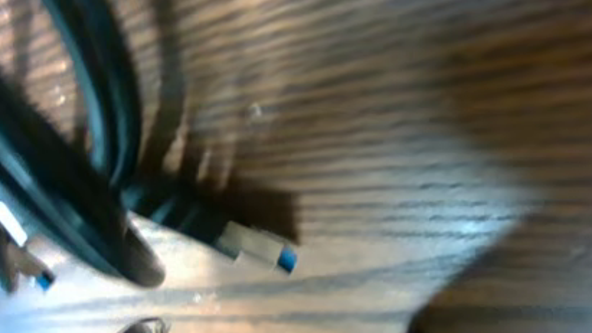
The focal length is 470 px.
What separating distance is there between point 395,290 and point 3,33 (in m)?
0.103

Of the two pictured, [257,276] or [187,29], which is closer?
[187,29]

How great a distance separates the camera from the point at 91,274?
152 mm

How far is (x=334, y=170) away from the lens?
3.23 inches

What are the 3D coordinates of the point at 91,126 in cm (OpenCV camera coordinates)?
(-4.8, -0.9, 10.8)

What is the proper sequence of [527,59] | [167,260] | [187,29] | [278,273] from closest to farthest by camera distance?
1. [527,59]
2. [187,29]
3. [278,273]
4. [167,260]

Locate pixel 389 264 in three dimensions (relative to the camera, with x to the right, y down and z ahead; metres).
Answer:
(0.017, 0.018, 0.087)

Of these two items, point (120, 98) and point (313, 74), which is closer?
point (313, 74)

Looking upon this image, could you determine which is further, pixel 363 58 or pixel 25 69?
pixel 25 69

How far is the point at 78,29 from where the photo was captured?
0.087m

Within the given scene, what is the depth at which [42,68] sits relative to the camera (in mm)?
106

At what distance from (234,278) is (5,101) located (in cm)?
6.9

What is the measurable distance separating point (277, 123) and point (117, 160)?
0.139 ft

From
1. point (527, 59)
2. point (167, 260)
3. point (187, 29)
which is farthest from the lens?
point (167, 260)

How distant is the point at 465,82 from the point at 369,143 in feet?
0.059

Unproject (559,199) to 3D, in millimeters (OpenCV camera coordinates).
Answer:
(37, 5, 66)

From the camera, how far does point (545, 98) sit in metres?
0.060

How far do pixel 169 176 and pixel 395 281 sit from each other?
0.177 ft

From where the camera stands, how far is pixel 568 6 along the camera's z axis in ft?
0.177

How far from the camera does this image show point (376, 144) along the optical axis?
0.247 ft

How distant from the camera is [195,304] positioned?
5.11 inches

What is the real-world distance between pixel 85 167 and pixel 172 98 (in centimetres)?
2.6

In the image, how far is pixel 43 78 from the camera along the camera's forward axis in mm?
108
